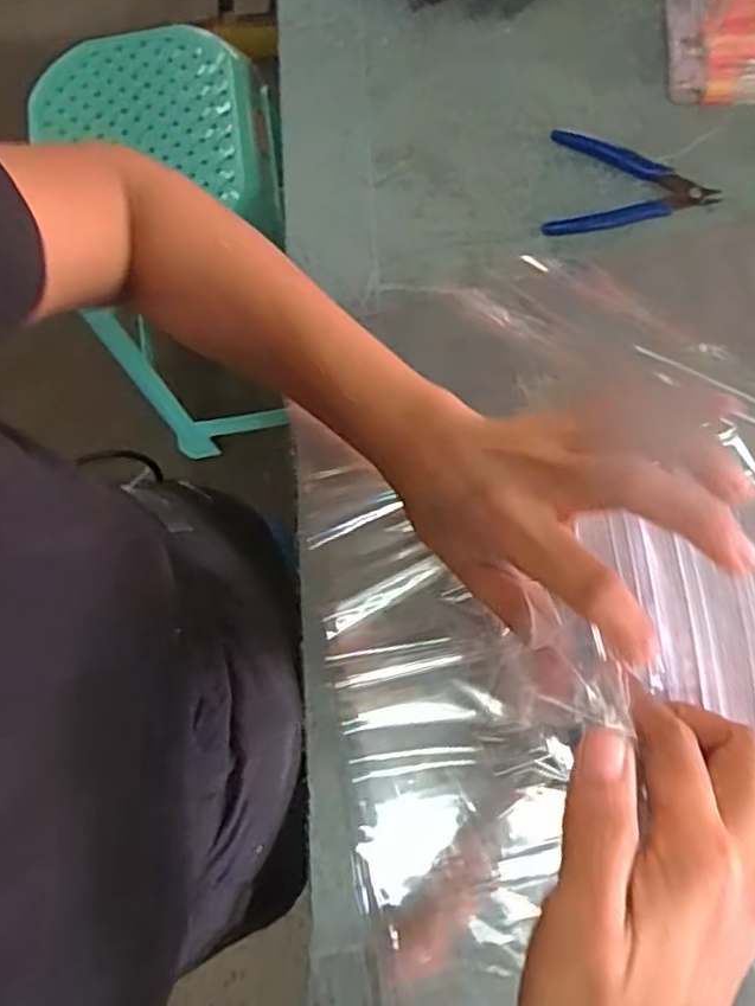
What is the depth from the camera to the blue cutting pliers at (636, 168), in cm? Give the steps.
Edge pixels: (541, 229), (720, 192)
Physical size across the view ≈ 13.2 cm
Size in the image = √((720 - 541)² + (229 - 192)²) = 183 px
Focal length ≈ 750 px
Depth = focal length × physical size / size in the image = 750 × 13.2 / 183 = 54.1 cm
